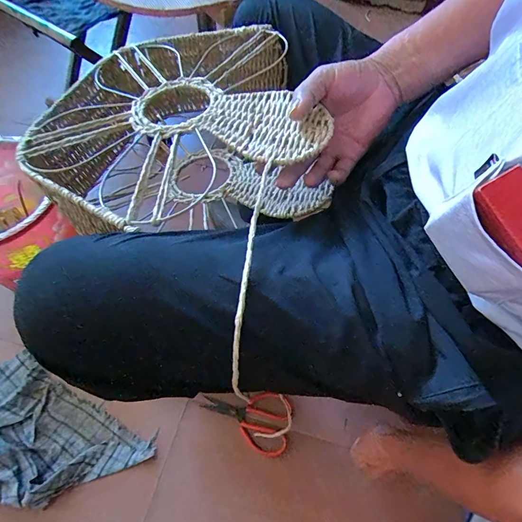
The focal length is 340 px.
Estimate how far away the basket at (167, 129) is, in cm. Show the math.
Edge pixels: (15, 157), (331, 117)
True span ≈ 41.5 cm
Apparent span = √((331 - 15)² + (157 - 117)²) = 319 px
Distance from the camera = focal length × true span / apparent span = 340 × 41.5 / 319 = 44.2 cm
